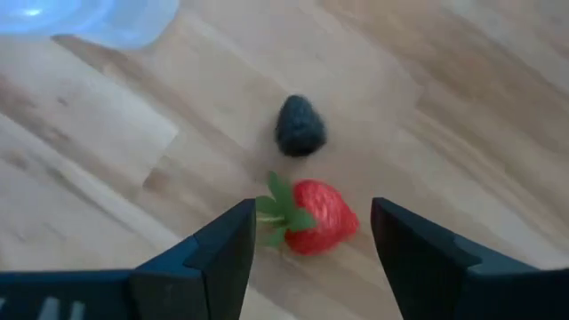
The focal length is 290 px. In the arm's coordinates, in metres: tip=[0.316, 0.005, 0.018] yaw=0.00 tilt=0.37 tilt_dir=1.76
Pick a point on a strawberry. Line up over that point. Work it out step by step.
Strawberry: at (308, 214)
Going straight down, the gripper lands at: (317, 203)
Offset right in the image ≈ -0.004 m
Offset up in the image ≈ -0.005 m
Image right, in the arm's axes = (cos(yaw), sin(yaw)) = (cos(0.00), sin(0.00)) = (1.000, 0.000)
Image up, in the arm's axes = (-sin(yaw), cos(yaw)) = (0.000, 1.000)
Move = offset right × image right + offset up × image up = -0.004 × (1.000, 0.000) + (-0.005) × (0.000, 1.000) = (-0.004, -0.005) m
Target = tip + move = (0.316, 0.005) + (-0.004, -0.005) = (0.312, 0.000) m
Length of the move = √((-0.004)² + (-0.005)²) = 0.006 m
Lined up to begin with (within 0.02 m)? 0.006 < 0.02, so yes
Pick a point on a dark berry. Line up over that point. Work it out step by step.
Dark berry: at (300, 129)
Going straight down, the gripper lands at: (317, 203)
Offset right in the image ≈ -0.008 m
Offset up in the image ≈ 0.032 m
Image right, in the arm's axes = (cos(yaw), sin(yaw)) = (cos(0.00), sin(0.00)) = (1.000, 0.000)
Image up, in the arm's axes = (-sin(yaw), cos(yaw)) = (0.000, 1.000)
Move = offset right × image right + offset up × image up = -0.008 × (1.000, 0.000) + 0.032 × (0.000, 1.000) = (-0.008, 0.032) m
Target = tip + move = (0.316, 0.005) + (-0.008, 0.032) = (0.308, 0.037) m
Length of the move = √((-0.008)² + 0.032²) = 0.033 m
Lined up to begin with (within 0.02 m)? 0.033 ≥ 0.02, so no
